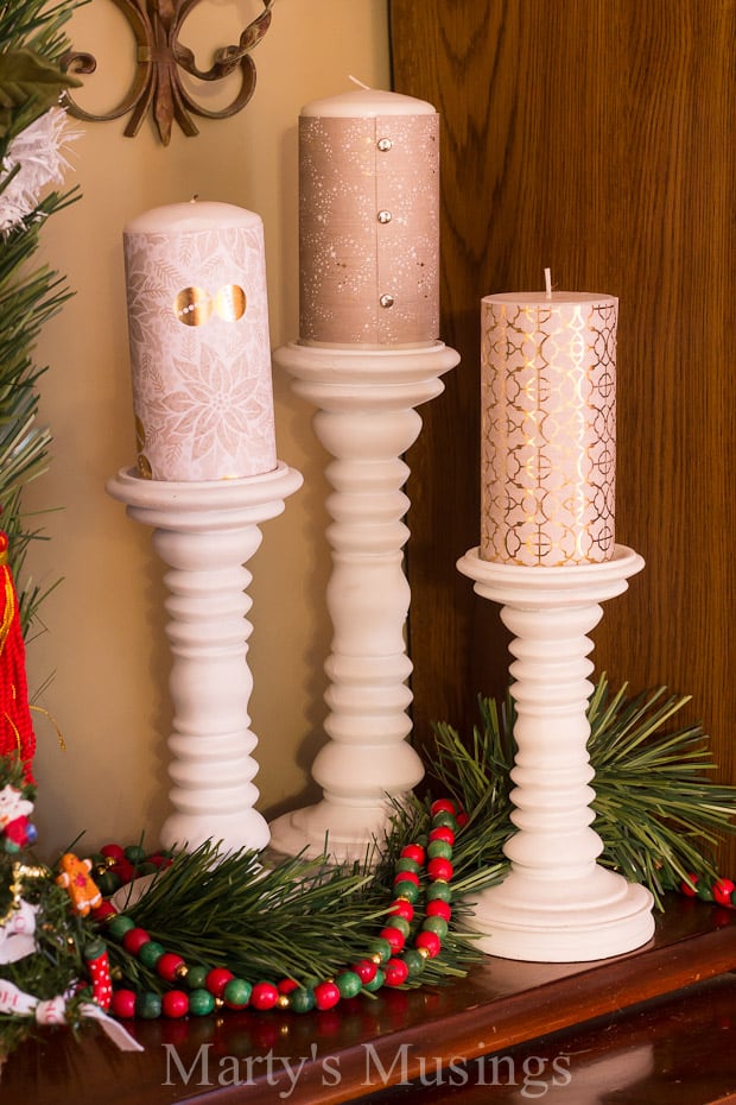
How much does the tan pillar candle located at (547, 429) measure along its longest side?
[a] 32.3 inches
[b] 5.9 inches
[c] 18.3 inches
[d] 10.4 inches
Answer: [b]
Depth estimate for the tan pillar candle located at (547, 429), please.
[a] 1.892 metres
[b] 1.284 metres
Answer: [b]
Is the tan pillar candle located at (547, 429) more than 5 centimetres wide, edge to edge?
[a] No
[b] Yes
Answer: [b]
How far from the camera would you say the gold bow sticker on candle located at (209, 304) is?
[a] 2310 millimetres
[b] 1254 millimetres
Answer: [b]
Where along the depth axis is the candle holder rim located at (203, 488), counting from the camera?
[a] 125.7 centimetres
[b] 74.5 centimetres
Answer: [a]
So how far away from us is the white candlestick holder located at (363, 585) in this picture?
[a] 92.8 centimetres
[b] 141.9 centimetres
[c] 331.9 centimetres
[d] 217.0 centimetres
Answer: [b]
